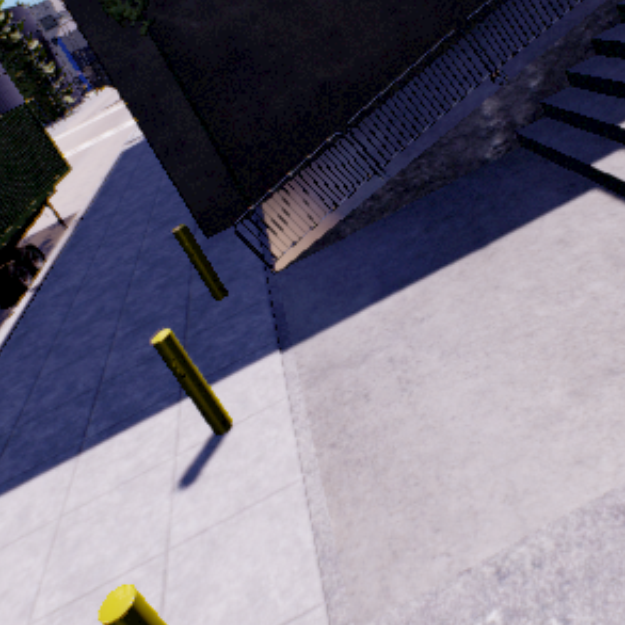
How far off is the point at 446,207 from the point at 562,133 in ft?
5.98

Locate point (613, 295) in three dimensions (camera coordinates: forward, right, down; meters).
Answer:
(5.85, 2.67, -0.17)

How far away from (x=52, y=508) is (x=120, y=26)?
24.6ft

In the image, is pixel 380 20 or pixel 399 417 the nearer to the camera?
pixel 399 417

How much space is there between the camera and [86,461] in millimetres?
7908

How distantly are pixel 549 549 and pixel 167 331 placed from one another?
12.6 feet

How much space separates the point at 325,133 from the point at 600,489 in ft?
31.1

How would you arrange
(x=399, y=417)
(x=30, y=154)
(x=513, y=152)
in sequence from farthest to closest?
(x=30, y=154), (x=513, y=152), (x=399, y=417)

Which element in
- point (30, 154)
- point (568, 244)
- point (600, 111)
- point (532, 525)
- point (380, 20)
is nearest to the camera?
point (532, 525)

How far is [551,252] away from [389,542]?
3.52m

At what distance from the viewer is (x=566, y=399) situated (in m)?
5.15

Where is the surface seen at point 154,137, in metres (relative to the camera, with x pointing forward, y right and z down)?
(11.76, -2.68, -3.07)

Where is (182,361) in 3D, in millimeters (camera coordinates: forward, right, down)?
(6639, -1187, 412)

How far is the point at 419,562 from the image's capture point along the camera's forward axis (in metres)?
4.68

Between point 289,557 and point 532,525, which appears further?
point 289,557

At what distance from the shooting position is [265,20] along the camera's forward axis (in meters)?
11.6

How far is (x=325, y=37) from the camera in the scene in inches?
466

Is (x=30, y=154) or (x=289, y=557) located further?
(x=30, y=154)

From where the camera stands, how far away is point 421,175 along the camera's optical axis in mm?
9533

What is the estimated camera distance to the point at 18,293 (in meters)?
16.1

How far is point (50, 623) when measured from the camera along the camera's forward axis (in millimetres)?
5991

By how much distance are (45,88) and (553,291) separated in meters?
74.8

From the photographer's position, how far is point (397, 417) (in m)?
5.98
